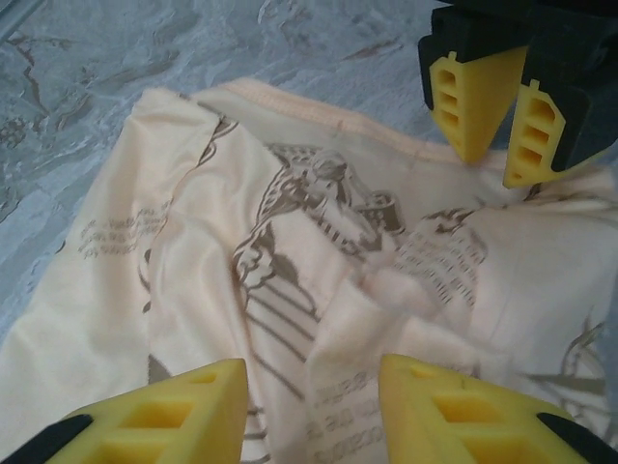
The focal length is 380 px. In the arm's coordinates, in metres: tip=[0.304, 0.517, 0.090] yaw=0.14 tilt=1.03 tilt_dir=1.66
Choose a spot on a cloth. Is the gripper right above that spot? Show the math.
Cloth: at (258, 224)
Where the gripper would land: (301, 413)
Gap right in the image ≈ -0.021 m
Gap up in the image ≈ 0.076 m
Image right, in the arm's axes = (cos(yaw), sin(yaw)) = (cos(0.14), sin(0.14)) = (0.990, 0.140)
Image up, in the arm's axes = (-sin(yaw), cos(yaw)) = (-0.140, 0.990)
Move = gap right · image right + gap up · image up = -0.021 · (0.990, 0.140) + 0.076 · (-0.140, 0.990) = (-0.031, 0.072) m
New position = tip + move = (0.304, 0.517) + (-0.031, 0.072) = (0.273, 0.589) m
Length of the move = √((-0.031)² + 0.072²) = 0.078 m
Lined up (within 0.02 m)? 0.078 ≥ 0.02, so no
